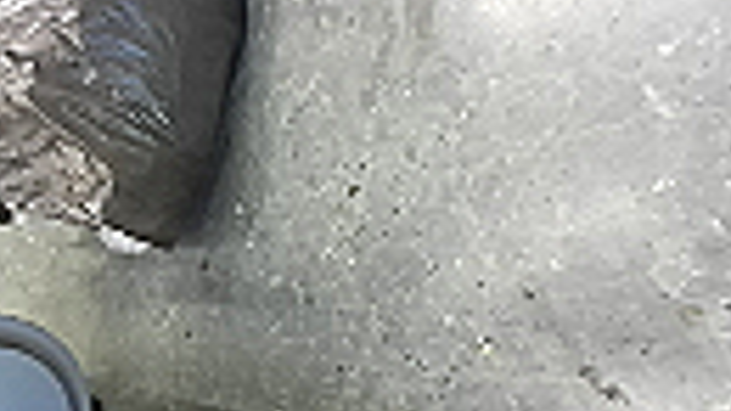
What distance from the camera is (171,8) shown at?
422 mm

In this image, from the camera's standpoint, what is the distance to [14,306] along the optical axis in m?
0.769

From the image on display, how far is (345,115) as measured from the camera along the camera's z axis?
0.428 metres

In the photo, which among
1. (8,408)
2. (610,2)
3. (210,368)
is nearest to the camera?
(8,408)

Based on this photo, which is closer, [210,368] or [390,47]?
[390,47]

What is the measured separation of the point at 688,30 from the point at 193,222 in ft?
1.462

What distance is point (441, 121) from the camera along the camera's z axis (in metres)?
0.382

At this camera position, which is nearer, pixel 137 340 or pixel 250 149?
pixel 250 149

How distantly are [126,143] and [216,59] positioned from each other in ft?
0.393

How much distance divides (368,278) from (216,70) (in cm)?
23.4

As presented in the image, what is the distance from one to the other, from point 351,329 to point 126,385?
34.3cm

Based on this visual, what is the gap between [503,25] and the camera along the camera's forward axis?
1.188 feet

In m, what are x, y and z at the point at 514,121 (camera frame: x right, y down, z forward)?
(0.101, -0.057, 0.354)

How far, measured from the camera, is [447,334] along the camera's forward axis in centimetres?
37.2

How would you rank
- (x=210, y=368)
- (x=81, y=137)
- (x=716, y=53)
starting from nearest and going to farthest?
1. (x=716, y=53)
2. (x=81, y=137)
3. (x=210, y=368)

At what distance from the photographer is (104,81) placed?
1.253 ft

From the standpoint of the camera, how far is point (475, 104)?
1.212 feet

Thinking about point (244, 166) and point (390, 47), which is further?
point (244, 166)

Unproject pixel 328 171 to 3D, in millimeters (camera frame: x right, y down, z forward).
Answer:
(-32, -29, 435)

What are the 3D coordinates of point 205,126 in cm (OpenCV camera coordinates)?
(-14.3, -7.0, 44.8)

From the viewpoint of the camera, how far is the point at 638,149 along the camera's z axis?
12.34 inches

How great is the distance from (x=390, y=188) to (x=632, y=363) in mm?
199

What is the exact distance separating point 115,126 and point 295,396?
27.5 centimetres
